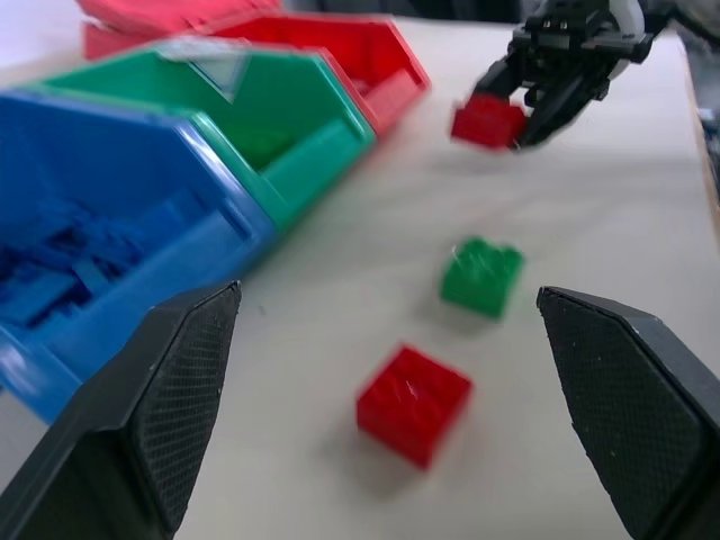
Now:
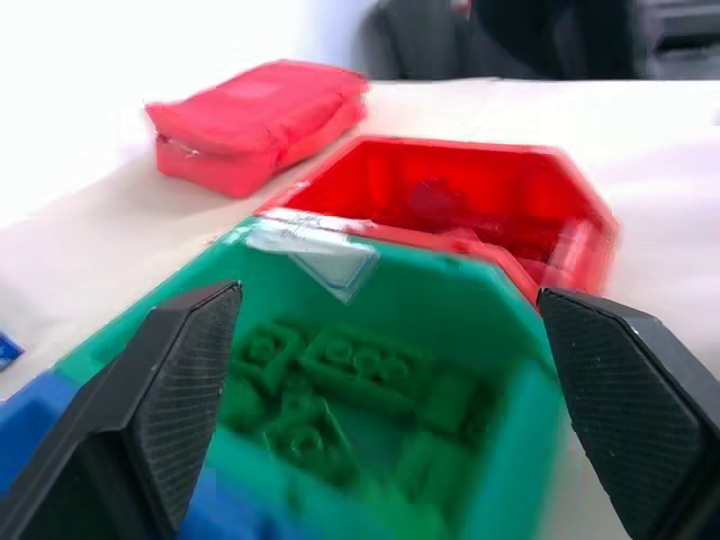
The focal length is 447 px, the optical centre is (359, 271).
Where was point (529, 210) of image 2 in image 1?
[372, 68]
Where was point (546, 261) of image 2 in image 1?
[373, 91]
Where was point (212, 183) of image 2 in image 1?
hidden
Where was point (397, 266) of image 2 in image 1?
[261, 59]
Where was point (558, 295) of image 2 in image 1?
on the gripper
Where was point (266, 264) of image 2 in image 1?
[173, 72]
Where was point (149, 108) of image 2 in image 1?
out of view
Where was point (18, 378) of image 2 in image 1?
out of view
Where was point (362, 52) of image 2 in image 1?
out of view
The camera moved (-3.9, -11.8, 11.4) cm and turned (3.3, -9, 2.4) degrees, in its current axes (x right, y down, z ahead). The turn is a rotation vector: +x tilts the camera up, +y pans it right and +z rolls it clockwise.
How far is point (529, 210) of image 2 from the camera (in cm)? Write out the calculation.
Same point in image 1: (372, 68)
Lens distortion: small
With the camera's turn undone = (372, 68) rotated by (-3.3, 9, -2.4) degrees = (434, 94)
Disparity in y = 94 - 210 = -116 px
Pixels from centre = 94 - 271 = -177 px
Depth = (focal length * move down - pixels from centre * move ahead) / disparity = (447 * (-11.8) - (-177) * 11.4) / (-116) = (-5274.6 - (-2017.8)) / (-116) = -3256.8 / (-116) = 28.1 cm
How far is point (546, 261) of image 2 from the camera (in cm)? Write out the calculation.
Same point in image 1: (373, 91)
Lens distortion: small
With the camera's turn undone = (373, 91) rotated by (-3.3, 9, -2.4) degrees = (436, 116)
Disparity in y = 116 - 261 = -145 px
Pixels from centre = 116 - 271 = -155 px
Depth = (focal length * move down - pixels from centre * move ahead) / disparity = (447 * (-11.8) - (-155) * 11.4) / (-145) = (-5274.6 - (-1767)) / (-145) = -3507.6 / (-145) = 24.2 cm
